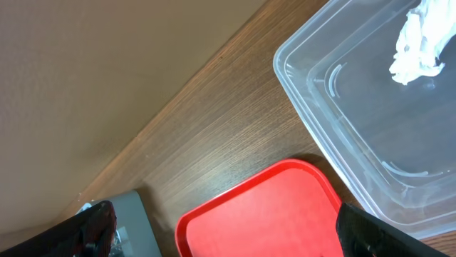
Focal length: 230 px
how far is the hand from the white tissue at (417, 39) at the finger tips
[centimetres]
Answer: Approx. 24 centimetres
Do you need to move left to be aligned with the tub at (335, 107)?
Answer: No
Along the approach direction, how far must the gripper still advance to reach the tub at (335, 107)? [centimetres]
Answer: Approx. 19 centimetres
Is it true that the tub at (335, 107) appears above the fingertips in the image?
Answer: Yes
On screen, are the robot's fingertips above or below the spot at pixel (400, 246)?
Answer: Above
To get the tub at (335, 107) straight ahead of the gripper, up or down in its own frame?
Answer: Down
